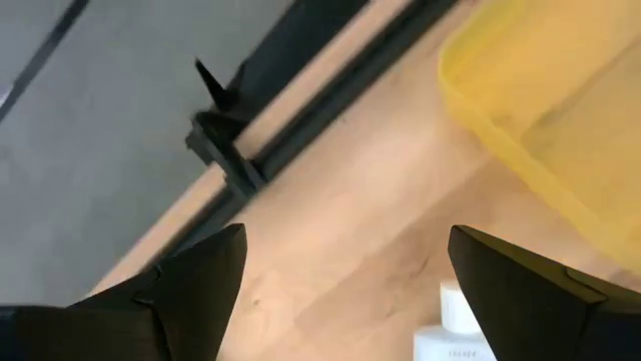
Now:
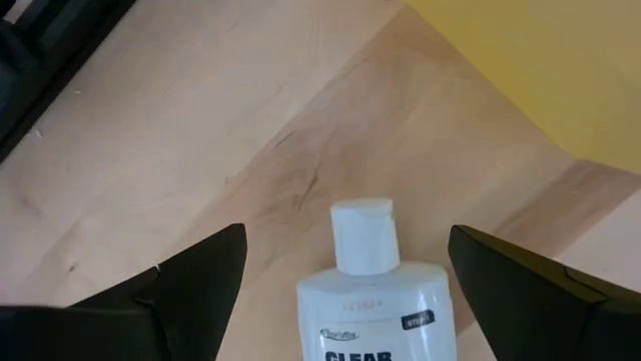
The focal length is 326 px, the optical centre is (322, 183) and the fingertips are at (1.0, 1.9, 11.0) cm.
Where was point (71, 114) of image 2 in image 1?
[267, 208]
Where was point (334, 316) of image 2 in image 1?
[441, 359]
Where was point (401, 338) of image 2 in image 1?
out of view
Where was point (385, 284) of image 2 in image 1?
[478, 341]
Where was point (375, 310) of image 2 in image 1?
[471, 358]
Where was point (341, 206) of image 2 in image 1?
[447, 287]
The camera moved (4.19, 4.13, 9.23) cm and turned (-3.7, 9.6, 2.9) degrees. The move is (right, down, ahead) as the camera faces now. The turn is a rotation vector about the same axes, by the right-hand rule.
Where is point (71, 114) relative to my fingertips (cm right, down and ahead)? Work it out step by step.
Match in image 1: (267, 208)
Lens distortion: small
Corrected for the turn = (267, 208) rotated by (3.7, -9.6, -2.9) degrees = (210, 192)
Shift in x = 210 - 71 = 139 px
Pixels from centre = 210 - 322 = -112 px
Depth = (focal length × move right - pixels from centre × move ahead) / shift = (326 × 4.19 - (-112) × 9.23) / 139 = (1365.94 - (-1033.76)) / 139 = 2399.7 / 139 = 17.3 cm
Right of the camera ≈ -13.5 cm
Down from the camera ≈ -3.7 cm
From the fingertips = (right, down, depth) - fingertips = (-13.5, -3.7, 17.3) - (1.0, 1.9, 11.0) = (-14.5, -5.6, 6.3) cm
Would closing now pinch that exact spot? no
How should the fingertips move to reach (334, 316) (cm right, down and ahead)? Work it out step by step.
Match in image 1: (441, 359)
Lens distortion: small
Corrected for the turn = (441, 359) rotated by (3.7, -9.6, -2.9) degrees = (387, 321)
Shift in x = 387 - 334 = 53 px
Pixels from centre = 387 - 322 = 65 px
Depth = (focal length × move right - pixels from centre × move ahead) / shift = (326 × 4.19 - 65 × 9.23) / 53 = (1365.94 - 599.95) / 53 = 765.99 / 53 = 14.5 cm
Right of the camera = (x - centre x) × depth / focal length = (334 - 322) × 14.5 / 326 = 0.5 cm
Down from the camera = (y - centre y) × depth / focal length = (316 - 183) × 14.5 / 326 = 5.9 cm
From the fingertips = (right, down, depth) - fingertips = (0.5, 5.9, 14.5) - (1.0, 1.9, 11.0) = (-0.5, 4.0, 3.5) cm
Would closing now pinch that exact spot? no
